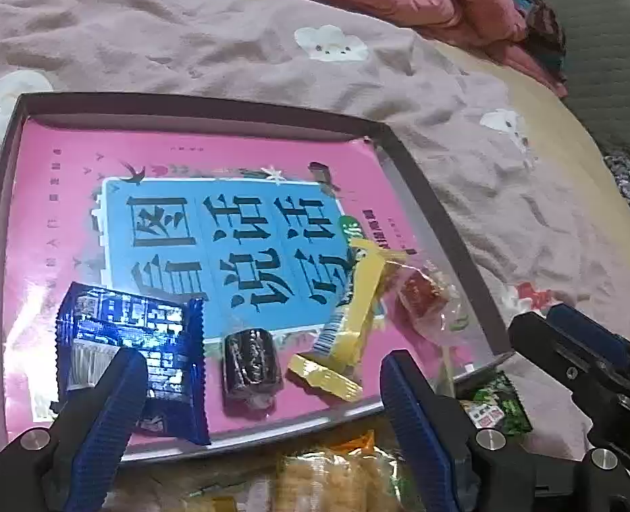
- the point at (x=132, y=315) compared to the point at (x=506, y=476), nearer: the point at (x=506, y=476)
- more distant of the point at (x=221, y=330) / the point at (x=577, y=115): the point at (x=577, y=115)
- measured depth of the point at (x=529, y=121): 31 in
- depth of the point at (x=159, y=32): 13 in
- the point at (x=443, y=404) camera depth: 4 in
